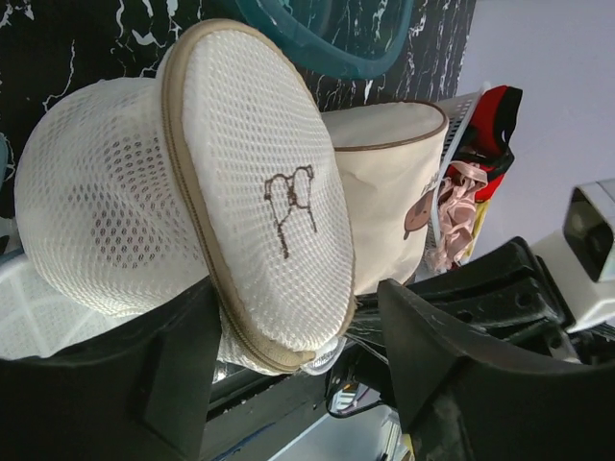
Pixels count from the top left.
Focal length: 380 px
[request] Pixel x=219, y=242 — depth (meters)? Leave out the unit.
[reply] 0.131
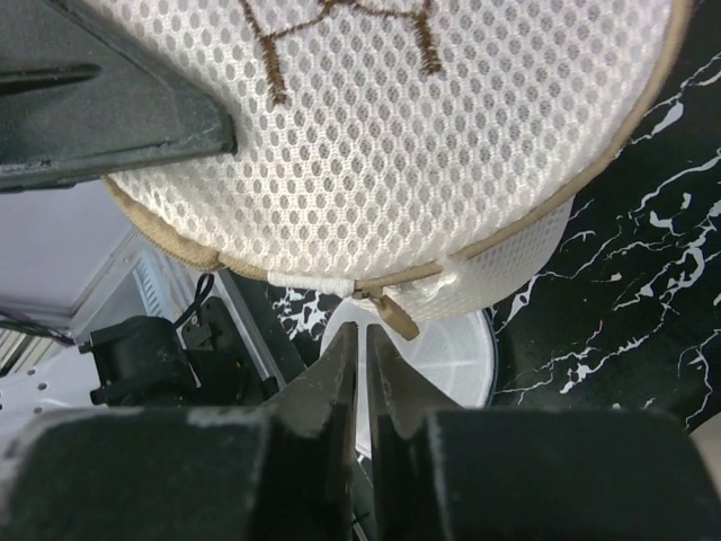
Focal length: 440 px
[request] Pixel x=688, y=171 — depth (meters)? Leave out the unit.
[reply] 0.302
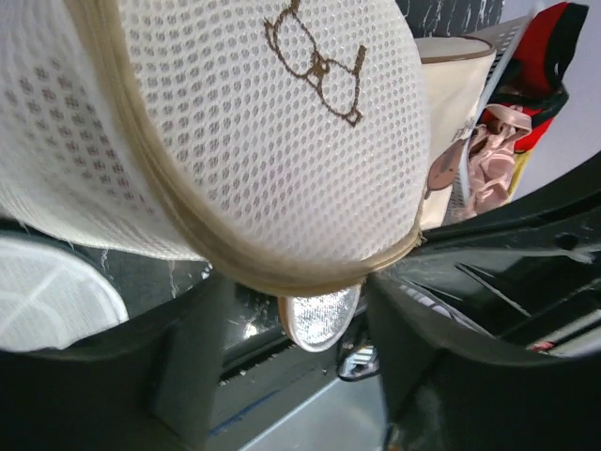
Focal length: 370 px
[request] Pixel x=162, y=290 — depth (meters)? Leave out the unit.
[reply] 0.297
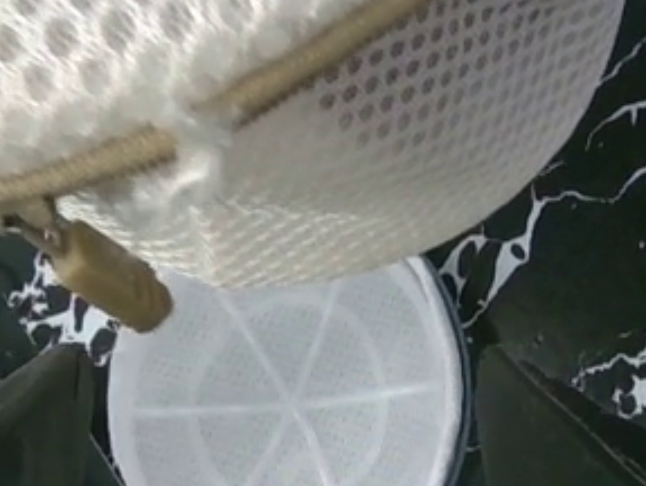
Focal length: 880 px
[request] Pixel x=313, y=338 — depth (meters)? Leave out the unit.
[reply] 0.357
